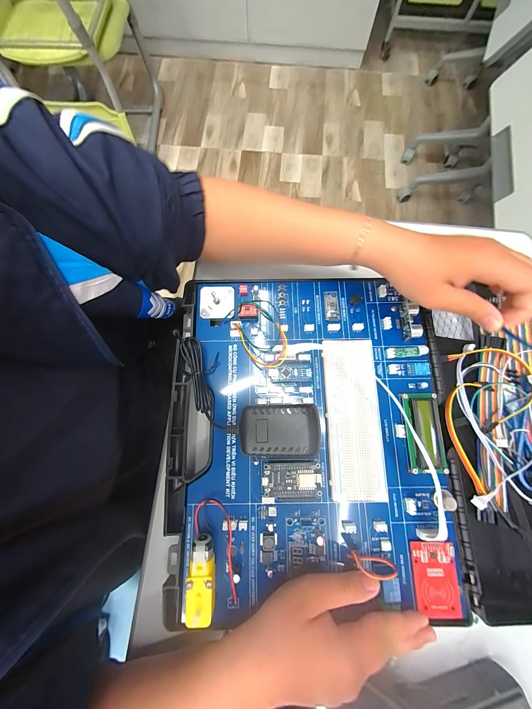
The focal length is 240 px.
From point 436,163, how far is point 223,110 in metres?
1.133

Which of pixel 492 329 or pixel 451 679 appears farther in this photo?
pixel 451 679

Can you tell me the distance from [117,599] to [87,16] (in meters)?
1.838

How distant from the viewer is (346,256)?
0.793 feet

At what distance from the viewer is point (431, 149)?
105.6cm

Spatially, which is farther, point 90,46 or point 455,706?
point 90,46

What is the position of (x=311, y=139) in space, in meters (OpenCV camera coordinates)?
(0.238, -1.115, 1.248)

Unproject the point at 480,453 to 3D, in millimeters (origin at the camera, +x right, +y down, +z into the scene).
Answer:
(242, 112, 272)

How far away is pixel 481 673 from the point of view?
0.751 ft

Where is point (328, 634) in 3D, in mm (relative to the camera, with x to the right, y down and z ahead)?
(47, 211, 180)

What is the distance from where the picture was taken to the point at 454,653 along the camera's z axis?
9.66 inches

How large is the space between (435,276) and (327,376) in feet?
0.439

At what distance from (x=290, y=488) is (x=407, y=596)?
142 mm

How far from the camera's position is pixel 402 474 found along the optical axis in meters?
0.250

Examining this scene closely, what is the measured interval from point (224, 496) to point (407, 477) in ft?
0.625

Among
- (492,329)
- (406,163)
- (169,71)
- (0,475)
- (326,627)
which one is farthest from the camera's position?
(169,71)

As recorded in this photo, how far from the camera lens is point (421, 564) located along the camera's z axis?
0.751 feet

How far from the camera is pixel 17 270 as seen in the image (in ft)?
0.470

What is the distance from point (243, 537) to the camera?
0.240 m

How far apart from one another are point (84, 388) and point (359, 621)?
1.017ft

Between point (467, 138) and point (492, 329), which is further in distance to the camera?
point (467, 138)

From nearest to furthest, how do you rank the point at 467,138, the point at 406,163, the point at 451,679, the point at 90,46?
1. the point at 451,679
2. the point at 90,46
3. the point at 467,138
4. the point at 406,163

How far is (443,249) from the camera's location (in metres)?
0.196
